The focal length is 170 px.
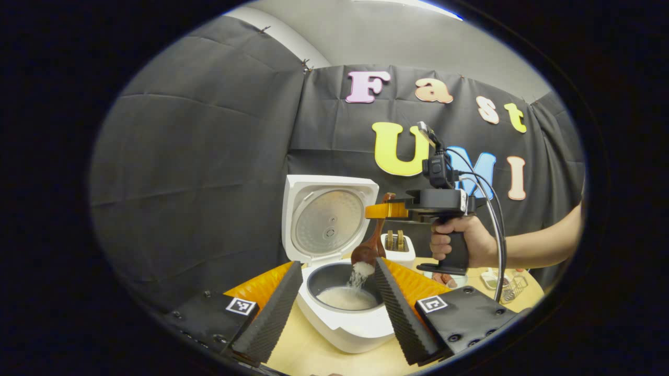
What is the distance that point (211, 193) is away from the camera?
1.946ft

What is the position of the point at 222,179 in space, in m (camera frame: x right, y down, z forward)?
(-0.522, -0.060, 0.635)

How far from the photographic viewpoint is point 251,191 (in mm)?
777

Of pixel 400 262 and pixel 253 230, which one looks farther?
pixel 253 230

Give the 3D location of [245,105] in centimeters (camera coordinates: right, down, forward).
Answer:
(-47.1, -50.6, 66.7)

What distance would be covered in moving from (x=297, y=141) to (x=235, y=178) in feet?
1.558

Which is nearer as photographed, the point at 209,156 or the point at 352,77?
the point at 209,156

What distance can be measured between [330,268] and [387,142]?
0.775m

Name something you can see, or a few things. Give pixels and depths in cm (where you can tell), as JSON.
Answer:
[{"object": "dark wooden spoon", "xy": [367, 251]}, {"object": "wire rack", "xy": [512, 285]}, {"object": "small dish", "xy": [488, 280]}, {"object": "white rice cooker", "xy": [342, 329]}, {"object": "inner pot", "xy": [345, 297], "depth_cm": 38.5}]

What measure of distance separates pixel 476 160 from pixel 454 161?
0.161 metres

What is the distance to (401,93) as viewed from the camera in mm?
823

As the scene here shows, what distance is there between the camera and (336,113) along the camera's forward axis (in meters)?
0.944

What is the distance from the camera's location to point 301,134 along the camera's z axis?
98.2cm

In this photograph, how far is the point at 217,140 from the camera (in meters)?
0.585

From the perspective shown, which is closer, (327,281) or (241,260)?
(327,281)

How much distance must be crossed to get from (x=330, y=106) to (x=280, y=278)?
1100mm

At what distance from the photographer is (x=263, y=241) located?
2.786ft

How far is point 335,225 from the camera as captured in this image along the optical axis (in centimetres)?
42.2
